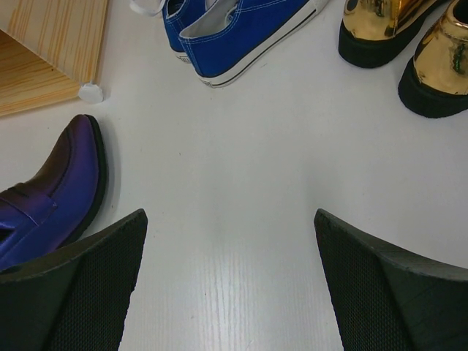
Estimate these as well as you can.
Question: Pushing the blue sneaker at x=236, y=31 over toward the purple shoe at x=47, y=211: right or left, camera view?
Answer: left

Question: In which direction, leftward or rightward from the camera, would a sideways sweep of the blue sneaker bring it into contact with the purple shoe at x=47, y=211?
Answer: leftward

